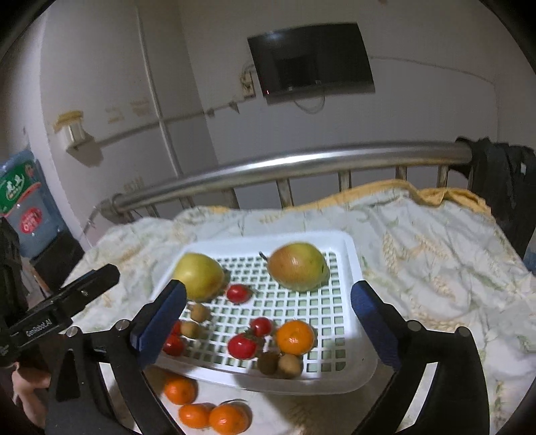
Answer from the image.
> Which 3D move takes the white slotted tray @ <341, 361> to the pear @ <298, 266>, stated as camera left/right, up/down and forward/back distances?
4.2 cm to the left, 9.8 cm up, 7.0 cm forward
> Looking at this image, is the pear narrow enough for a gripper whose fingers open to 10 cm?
Yes
